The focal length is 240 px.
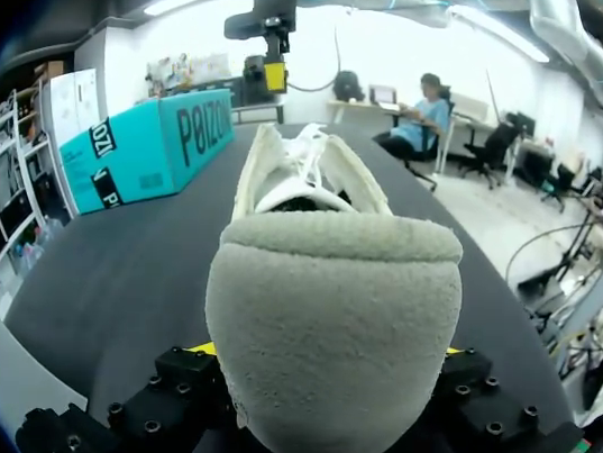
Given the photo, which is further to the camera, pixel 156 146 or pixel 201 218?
pixel 156 146

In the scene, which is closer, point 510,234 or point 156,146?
point 156,146

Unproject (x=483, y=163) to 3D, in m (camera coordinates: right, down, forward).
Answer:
(2.426, -0.936, 2.453)

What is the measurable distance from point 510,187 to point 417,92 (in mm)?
1953

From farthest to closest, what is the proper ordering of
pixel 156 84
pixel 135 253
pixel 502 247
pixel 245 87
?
pixel 156 84 > pixel 245 87 > pixel 502 247 > pixel 135 253

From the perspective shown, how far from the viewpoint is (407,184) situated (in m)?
0.344

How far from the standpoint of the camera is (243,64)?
7.392 ft

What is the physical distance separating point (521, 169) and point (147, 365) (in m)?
4.575

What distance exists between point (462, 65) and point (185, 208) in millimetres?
4032

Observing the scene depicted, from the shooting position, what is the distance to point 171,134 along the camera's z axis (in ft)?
1.026

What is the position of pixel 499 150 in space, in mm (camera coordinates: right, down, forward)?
(2368, -1028, 2052)

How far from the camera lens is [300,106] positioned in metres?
2.801

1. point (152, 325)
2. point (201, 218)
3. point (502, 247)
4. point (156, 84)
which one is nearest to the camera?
point (152, 325)

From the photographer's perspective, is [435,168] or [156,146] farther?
[435,168]

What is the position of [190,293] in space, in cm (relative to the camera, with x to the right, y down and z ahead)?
(-9.2, 5.3, 17.4)

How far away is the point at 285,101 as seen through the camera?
2.754 metres

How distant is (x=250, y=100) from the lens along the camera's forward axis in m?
2.375

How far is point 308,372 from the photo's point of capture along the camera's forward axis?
4.9cm

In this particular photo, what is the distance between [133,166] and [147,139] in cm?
5.6

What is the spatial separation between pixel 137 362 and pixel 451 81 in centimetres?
402.7

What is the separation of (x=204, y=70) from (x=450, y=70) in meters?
3.305

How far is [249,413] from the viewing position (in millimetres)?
57

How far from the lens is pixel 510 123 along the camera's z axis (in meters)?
1.776
